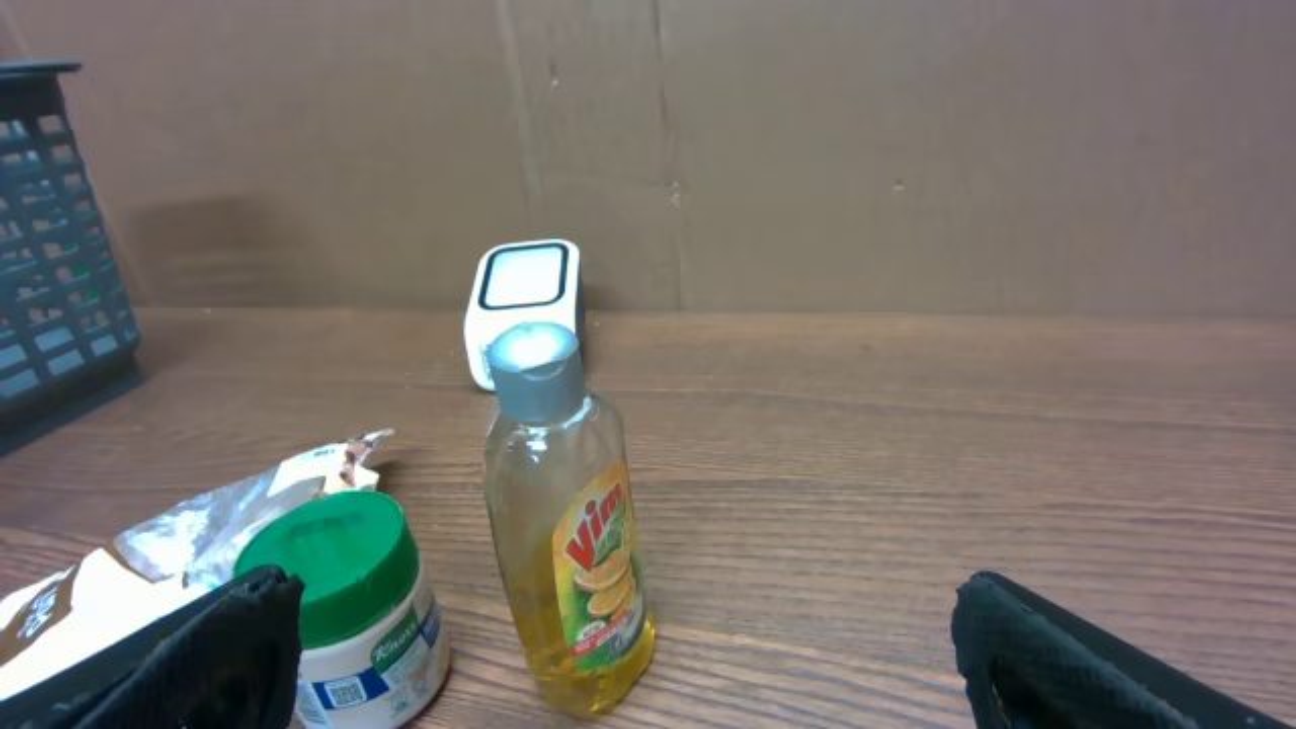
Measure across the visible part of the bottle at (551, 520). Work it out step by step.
Actual span ~ 5.2 cm
Opposite edges: (493, 529), (633, 508)
Apparent span = sqrt((633 - 493)**2 + (529 - 508)**2) = 142 px
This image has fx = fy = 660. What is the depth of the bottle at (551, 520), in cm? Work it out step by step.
Depth = focal length * actual span / apparent span = 660 * 5.2 / 142 = 24.2 cm
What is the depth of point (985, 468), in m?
0.386
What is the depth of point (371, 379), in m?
0.586
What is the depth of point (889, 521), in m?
0.354
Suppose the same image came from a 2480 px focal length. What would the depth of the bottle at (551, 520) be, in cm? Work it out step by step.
Depth = focal length * actual span / apparent span = 2480 * 5.2 / 142 = 90.8 cm
